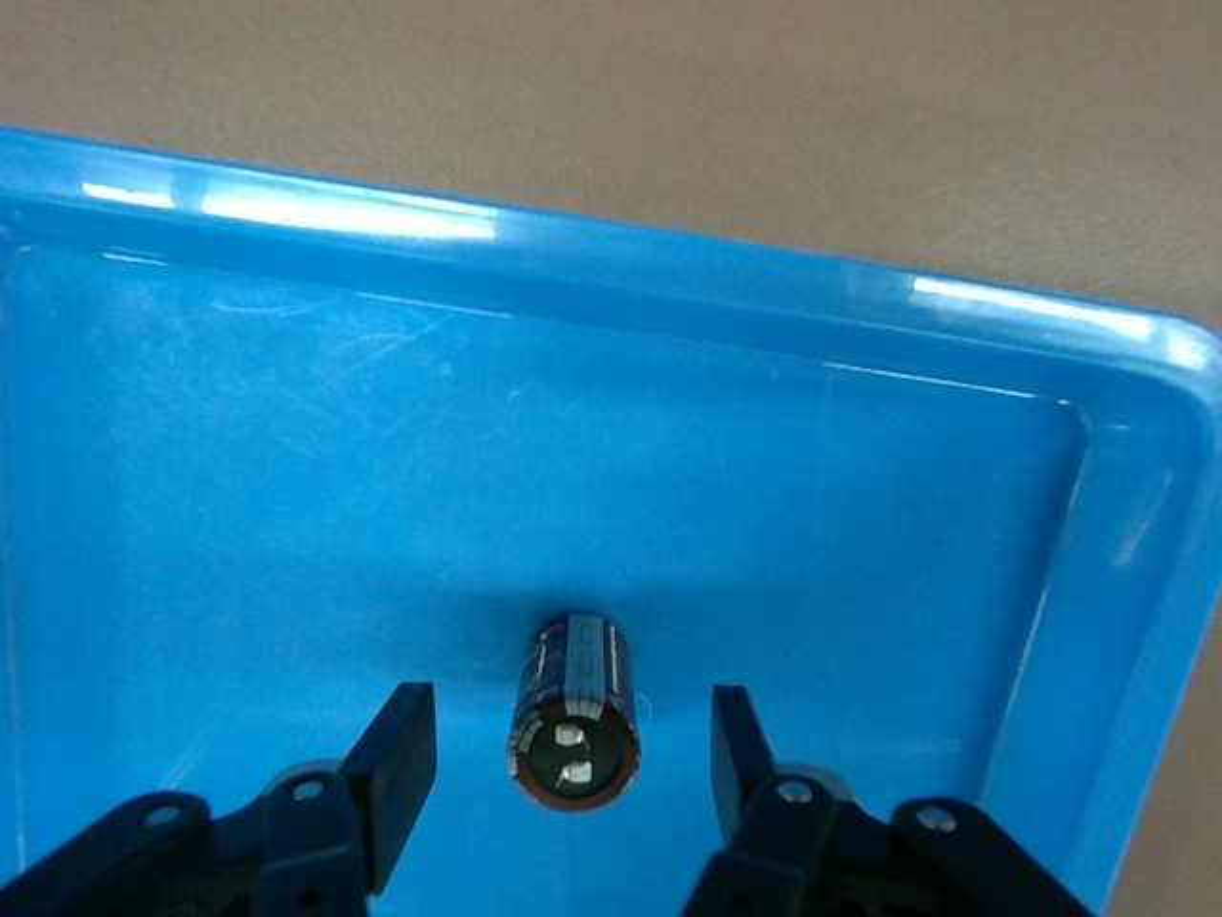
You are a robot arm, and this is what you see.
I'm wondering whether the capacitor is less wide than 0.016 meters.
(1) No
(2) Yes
1
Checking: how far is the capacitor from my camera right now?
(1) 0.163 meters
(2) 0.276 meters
1
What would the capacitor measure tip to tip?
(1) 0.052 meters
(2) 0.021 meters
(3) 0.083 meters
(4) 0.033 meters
1
